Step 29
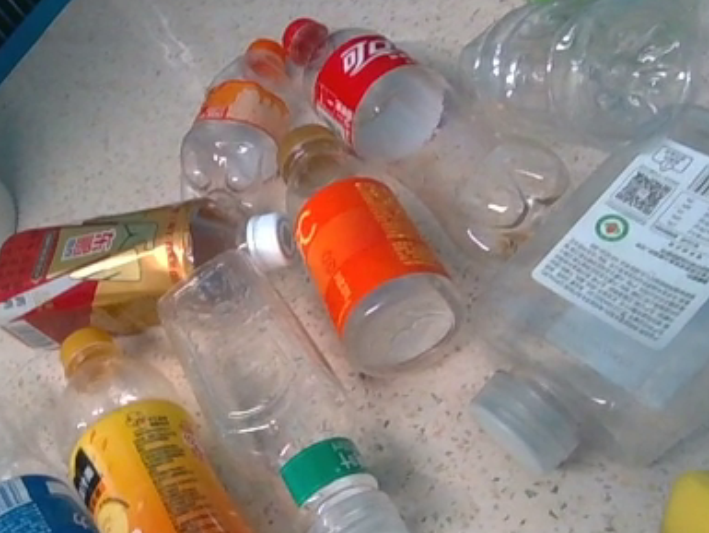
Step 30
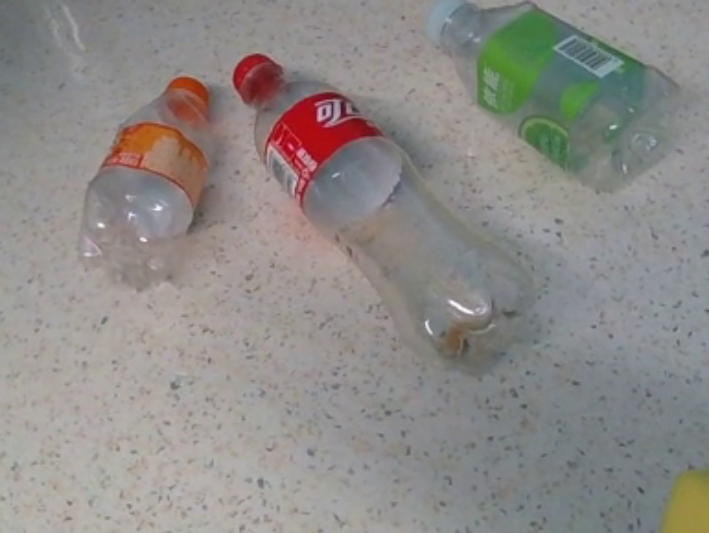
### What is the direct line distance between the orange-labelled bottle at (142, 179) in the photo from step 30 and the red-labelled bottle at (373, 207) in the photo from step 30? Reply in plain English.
Somewhere around 4.9 inches.

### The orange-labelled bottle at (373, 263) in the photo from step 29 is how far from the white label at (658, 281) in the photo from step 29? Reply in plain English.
Estimated: 4.5 inches.

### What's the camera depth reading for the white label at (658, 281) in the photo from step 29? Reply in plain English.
About 10.6 inches.

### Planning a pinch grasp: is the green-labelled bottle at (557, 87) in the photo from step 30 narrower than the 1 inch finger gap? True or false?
false

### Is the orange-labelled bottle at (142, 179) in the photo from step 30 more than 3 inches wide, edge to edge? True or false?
false

